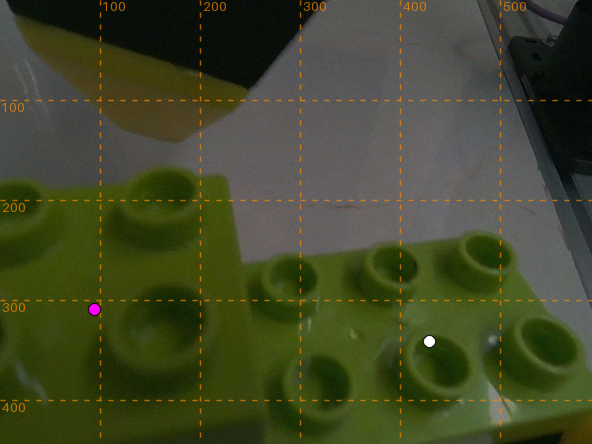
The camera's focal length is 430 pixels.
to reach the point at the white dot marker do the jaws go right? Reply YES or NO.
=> YES
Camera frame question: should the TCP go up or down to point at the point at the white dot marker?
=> up
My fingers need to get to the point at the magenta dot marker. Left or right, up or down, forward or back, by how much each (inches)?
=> left by 1.0 inches / up by 1.5 inches / back by 1.0 inches
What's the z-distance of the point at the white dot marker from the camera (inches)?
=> 2.7 inches
